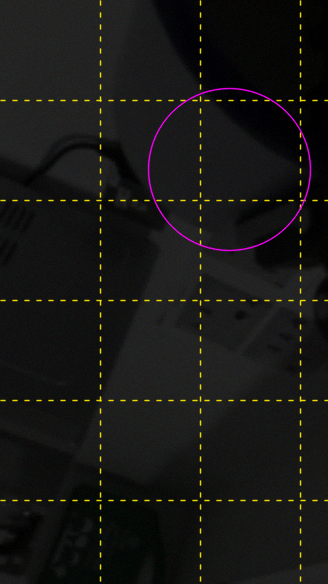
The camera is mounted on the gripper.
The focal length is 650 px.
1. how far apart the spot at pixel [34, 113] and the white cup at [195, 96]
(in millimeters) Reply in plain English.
Approximately 570 mm.
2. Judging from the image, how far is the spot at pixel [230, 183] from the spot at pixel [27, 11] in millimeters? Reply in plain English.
About 493 mm, straight-line.
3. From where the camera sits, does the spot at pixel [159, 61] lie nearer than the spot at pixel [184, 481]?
yes
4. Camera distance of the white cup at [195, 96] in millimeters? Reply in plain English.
126 mm.
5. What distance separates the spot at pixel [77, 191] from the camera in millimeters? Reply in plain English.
It's roughly 734 mm from the lens.
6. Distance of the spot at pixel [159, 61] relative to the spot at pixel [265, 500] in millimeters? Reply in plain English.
Best guess: 1022 mm.
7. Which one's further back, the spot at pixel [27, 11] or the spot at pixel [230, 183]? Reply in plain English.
The spot at pixel [27, 11] is further away.
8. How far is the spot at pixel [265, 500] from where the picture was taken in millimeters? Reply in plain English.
Approximately 1057 mm.
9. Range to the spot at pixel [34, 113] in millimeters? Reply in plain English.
It's roughly 662 mm from the lens.
